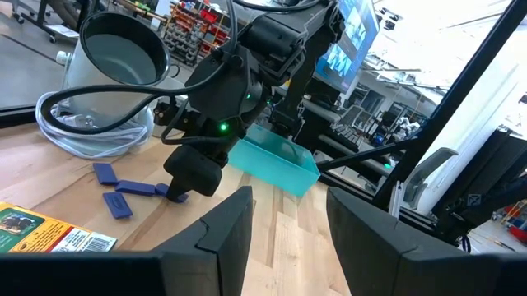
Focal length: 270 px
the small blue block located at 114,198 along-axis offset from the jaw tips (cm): 17.0
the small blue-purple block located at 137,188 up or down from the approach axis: down
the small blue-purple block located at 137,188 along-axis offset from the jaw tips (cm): 19.7
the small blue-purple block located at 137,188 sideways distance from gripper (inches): left: 6.7
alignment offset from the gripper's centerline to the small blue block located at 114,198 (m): left: 0.185, down: 0.100
